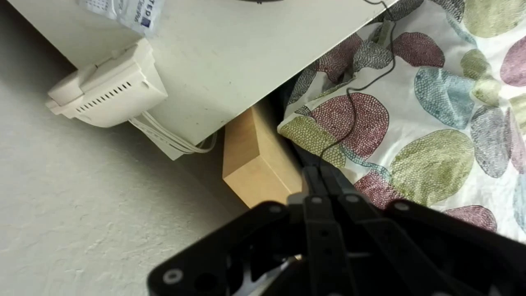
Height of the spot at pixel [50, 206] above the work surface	0.14 m
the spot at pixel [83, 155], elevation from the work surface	0.06 m
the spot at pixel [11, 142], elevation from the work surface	0.11 m
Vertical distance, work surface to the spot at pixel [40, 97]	0.04 m
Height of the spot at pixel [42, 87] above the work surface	0.02 m
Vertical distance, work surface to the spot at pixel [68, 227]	0.14 m
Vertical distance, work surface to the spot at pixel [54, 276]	0.19 m
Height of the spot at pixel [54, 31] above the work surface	0.00 m
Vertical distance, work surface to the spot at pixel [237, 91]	0.00 m
